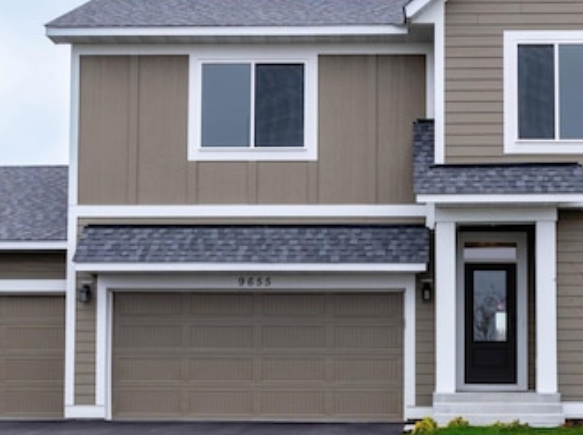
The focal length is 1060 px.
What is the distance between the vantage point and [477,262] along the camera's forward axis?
15490 millimetres

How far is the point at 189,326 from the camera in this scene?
16.0m

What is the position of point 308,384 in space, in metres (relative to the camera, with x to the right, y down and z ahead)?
(0.25, 2.46, 15.64)

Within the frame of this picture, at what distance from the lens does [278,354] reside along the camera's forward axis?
1575 centimetres

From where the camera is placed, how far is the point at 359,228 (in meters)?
15.5

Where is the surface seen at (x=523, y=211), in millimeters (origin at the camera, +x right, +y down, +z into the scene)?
(3079, -81, 13857)

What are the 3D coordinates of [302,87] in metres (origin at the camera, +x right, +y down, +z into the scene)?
(0.17, -1.94, 15.81)

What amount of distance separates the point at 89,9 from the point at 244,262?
4.80 meters

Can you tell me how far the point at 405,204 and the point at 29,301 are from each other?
240 inches

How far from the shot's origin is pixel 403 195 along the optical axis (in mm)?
15478

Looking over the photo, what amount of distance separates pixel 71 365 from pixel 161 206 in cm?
272

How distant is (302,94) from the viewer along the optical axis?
15784 millimetres

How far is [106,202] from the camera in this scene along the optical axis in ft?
52.7

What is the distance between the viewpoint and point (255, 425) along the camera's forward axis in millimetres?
15164

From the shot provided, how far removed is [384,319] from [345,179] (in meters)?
2.13

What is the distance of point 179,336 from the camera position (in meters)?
16.0

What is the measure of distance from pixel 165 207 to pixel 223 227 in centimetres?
93

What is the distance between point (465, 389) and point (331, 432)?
195cm
